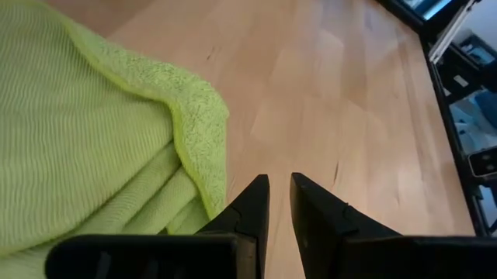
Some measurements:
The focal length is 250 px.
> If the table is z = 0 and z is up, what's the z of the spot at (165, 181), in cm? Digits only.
2
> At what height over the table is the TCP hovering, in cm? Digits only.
8
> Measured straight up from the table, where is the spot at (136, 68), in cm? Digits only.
2
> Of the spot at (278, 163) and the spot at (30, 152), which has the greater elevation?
spot at (30, 152)
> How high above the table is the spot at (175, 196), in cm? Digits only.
2
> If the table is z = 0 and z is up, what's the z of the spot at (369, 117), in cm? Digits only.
0
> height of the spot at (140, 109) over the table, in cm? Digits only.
3
